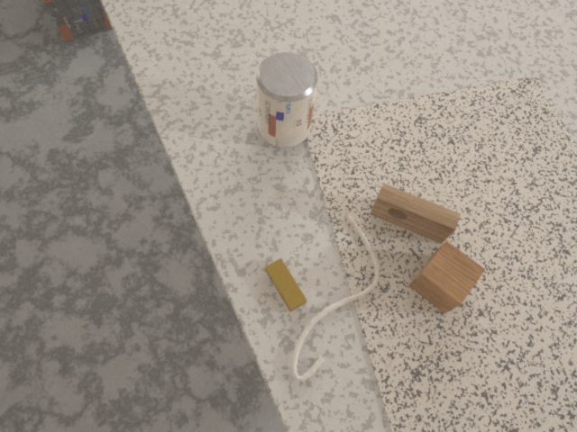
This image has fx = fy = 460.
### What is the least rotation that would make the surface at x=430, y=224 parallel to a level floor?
89 degrees

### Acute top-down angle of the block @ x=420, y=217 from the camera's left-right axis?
24 degrees

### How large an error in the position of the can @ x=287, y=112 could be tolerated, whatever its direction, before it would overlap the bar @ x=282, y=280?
16 centimetres

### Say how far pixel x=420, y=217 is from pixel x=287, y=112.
20 centimetres

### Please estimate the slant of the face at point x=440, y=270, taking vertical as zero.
90 degrees

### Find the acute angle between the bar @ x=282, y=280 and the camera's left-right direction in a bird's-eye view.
59 degrees

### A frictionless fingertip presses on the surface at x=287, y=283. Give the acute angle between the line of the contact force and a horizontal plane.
90 degrees

